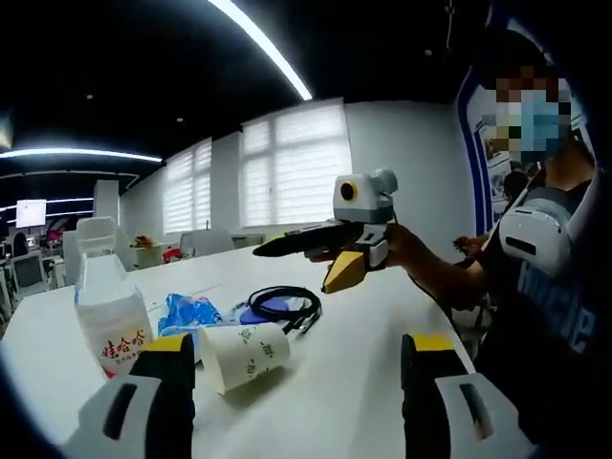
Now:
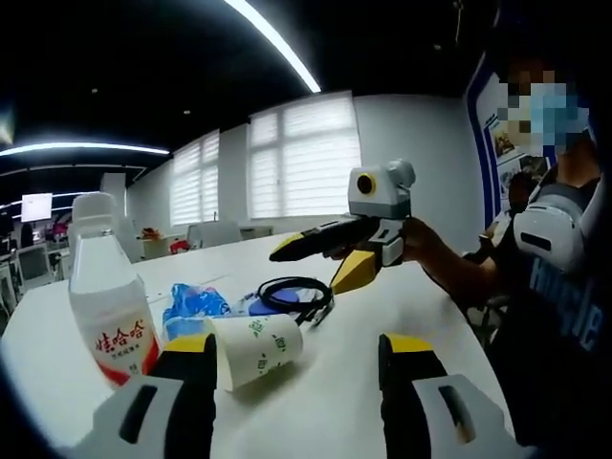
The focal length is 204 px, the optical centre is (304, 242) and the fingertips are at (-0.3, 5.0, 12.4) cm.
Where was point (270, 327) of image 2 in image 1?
[258, 335]
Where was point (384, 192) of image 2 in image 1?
[366, 198]
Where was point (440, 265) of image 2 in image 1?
[424, 270]
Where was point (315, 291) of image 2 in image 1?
[303, 299]
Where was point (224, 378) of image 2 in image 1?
[215, 381]
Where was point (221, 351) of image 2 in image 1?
[212, 357]
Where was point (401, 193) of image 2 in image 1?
[383, 199]
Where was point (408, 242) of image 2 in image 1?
[391, 246]
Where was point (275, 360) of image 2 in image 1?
[264, 366]
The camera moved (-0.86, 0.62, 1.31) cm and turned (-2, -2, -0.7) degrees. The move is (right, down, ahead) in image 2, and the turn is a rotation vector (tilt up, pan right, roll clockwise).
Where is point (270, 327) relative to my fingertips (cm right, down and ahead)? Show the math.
In image 1: (258, 335)
Lens distortion: small
Corrected for the turn = (258, 335) rotated by (2, 2, 0.7) degrees = (265, 325)
Shift in x = 265 - 270 = -5 px, too small to triangulate
Depth ≈ 17.2 cm
Right of the camera ≈ -3.1 cm
Down from the camera ≈ 7.6 cm
Offset = (right, down, depth) - fingertips = (-3.1, 7.6, 17.2) - (-0.3, 5.0, 12.4) = (-2.8, 2.6, 4.8) cm
Between the fingers? no
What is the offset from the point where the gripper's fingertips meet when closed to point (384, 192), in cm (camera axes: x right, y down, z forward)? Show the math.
In image 1: (366, 198)
Lens distortion: small
Corrected for the turn = (366, 198) rotated by (2, 2, 0.7) degrees = (375, 191)
Shift in x = 375 - 384 = -9 px, too small to triangulate
Depth ≈ 21.9 cm
Right of the camera ≈ 9.3 cm
Down from the camera ≈ -5.9 cm
Offset = (right, down, depth) - fingertips = (9.3, -5.9, 21.9) - (-0.3, 5.0, 12.4) = (9.6, -10.9, 9.5) cm
Between the fingers? no
